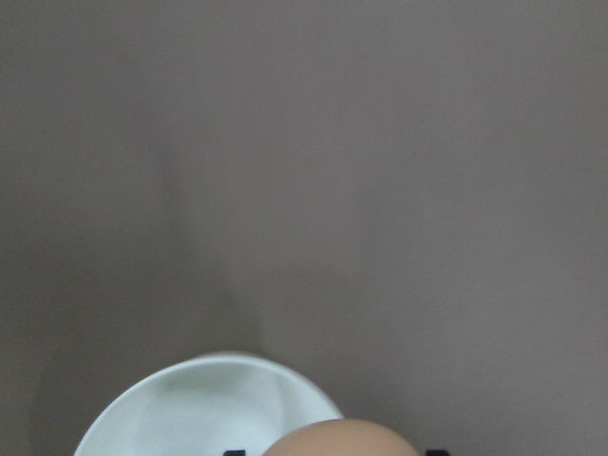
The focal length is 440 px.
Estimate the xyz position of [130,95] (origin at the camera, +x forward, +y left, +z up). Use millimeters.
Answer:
(201, 79, 62)

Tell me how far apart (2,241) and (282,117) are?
0.455ft

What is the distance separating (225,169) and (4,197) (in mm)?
98

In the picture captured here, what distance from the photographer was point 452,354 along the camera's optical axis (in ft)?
0.748

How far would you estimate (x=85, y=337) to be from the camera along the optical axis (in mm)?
203

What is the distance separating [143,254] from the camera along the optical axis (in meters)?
0.205

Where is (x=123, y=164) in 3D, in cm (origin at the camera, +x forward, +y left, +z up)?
(20.2, 8.3, 3.0)

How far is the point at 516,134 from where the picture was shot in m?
0.228

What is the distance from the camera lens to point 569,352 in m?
0.237

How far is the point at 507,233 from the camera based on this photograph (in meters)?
0.229

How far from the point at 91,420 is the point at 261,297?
0.318ft

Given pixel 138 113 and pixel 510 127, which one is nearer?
pixel 138 113

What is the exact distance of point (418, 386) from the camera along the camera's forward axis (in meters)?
0.226

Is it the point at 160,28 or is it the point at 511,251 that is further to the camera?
the point at 511,251

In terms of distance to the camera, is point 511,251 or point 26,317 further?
point 511,251

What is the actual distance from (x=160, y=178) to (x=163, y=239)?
2.9 cm

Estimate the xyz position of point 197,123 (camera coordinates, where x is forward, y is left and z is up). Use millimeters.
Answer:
(206, 50, 50)

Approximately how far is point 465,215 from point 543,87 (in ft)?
0.257

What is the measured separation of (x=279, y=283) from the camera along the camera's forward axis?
0.704ft

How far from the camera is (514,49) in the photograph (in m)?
0.225

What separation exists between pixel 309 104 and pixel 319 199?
4.5 centimetres
